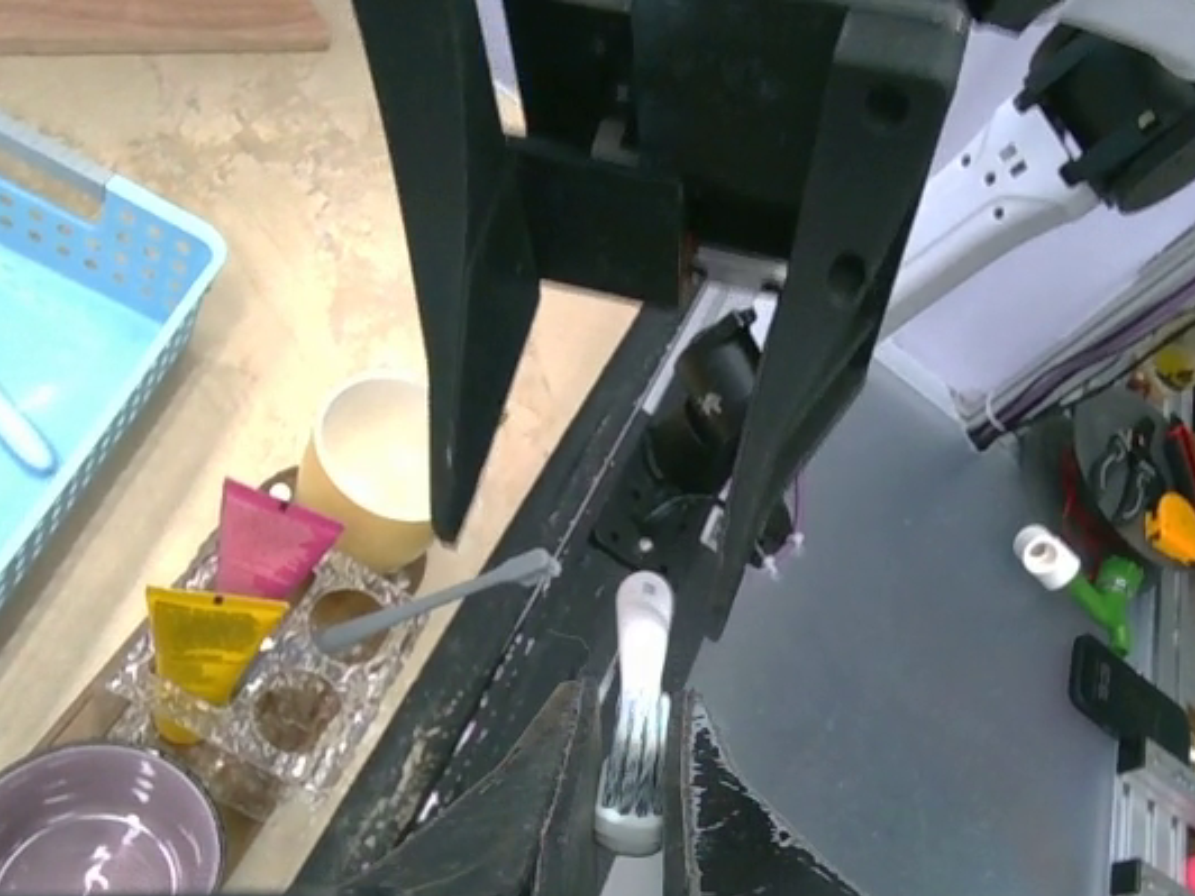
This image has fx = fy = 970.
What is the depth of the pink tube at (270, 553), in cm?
36.5
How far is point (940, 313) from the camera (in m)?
0.877
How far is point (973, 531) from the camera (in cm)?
86.5
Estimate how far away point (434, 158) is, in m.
0.189
